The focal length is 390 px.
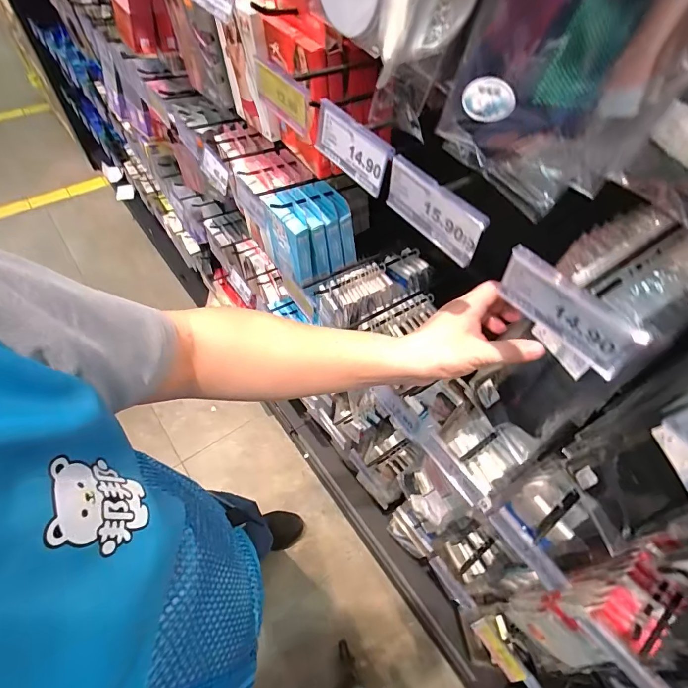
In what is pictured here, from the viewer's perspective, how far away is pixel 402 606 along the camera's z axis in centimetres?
112.1

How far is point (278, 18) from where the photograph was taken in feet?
1.59

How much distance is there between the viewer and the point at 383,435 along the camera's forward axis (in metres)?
0.93

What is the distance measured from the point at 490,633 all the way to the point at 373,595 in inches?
21.42

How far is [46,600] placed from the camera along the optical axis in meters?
0.18

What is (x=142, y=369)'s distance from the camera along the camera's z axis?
11.47 inches

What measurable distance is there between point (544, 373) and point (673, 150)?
9.84 inches

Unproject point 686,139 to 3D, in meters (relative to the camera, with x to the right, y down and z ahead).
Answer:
(0.180, -0.107, 0.207)

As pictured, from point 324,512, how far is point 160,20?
51.88 inches

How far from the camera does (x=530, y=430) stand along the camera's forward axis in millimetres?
458

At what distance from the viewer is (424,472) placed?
0.69m

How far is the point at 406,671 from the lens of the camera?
1070 mm

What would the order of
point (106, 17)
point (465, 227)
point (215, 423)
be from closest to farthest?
point (465, 227)
point (106, 17)
point (215, 423)

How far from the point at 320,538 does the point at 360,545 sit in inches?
5.18

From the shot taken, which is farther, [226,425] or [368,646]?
[226,425]

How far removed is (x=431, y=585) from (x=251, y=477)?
23.80 inches

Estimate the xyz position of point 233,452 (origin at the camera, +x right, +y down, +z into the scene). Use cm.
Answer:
(-37.4, 36.9, 133.7)

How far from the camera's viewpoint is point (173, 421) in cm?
138.6

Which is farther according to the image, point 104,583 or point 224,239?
point 224,239

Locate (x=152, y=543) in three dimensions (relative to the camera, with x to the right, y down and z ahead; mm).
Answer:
(-115, 120, 237)

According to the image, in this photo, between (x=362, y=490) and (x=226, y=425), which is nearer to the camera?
(x=362, y=490)

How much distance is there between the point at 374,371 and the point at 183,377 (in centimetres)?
18.5

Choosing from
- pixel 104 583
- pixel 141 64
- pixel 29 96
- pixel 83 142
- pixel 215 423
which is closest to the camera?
pixel 104 583
